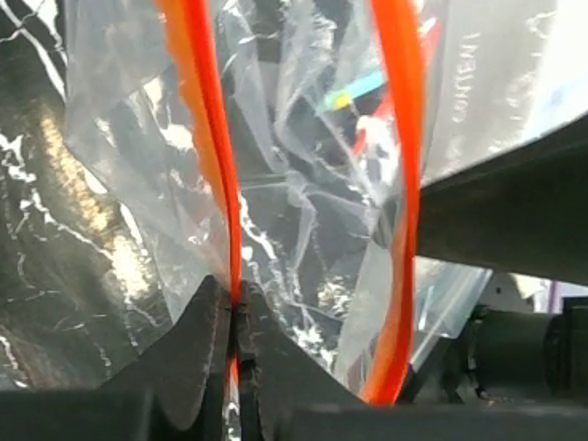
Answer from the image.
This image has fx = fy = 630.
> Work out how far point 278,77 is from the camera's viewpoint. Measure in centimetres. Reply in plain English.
The camera is separated from point 278,77 by 35.2 cm.
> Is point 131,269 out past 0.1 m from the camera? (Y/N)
Y
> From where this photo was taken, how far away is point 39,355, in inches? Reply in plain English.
Looking through the camera, point 39,355 is about 9.5 in away.
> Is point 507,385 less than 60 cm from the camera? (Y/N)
Y
